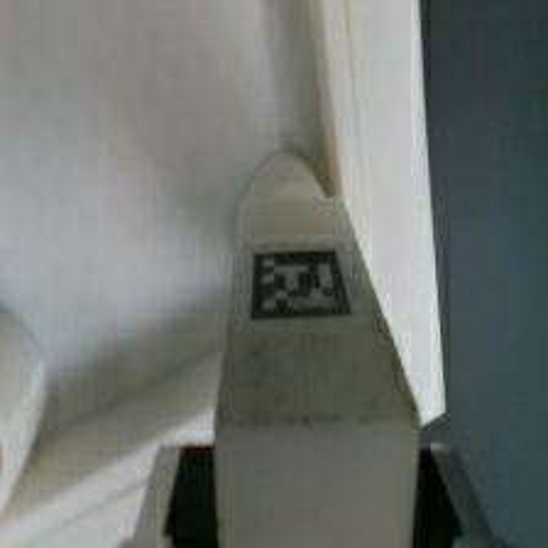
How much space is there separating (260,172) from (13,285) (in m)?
0.094

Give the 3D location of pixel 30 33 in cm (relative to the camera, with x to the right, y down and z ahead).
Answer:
(-8.2, -4.4, 12.8)

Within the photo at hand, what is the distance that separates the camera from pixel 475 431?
0.176 metres

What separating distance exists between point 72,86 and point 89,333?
0.052m

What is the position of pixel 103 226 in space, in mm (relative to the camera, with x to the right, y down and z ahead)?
(-64, -9, 142)

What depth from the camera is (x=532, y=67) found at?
0.481 feet

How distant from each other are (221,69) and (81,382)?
0.088 m

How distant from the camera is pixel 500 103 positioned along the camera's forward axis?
0.487ft

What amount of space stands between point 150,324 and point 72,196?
1.48 inches

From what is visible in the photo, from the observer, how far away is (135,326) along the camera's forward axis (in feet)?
0.492

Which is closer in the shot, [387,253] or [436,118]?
[387,253]

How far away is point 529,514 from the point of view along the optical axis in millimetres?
188

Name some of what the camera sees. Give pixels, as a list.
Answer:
- leg (304, 343)

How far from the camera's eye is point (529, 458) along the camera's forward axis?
0.595ft

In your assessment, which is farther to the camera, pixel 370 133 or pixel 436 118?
pixel 436 118

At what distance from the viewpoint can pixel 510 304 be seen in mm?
165

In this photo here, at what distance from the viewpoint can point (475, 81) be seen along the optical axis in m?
0.146
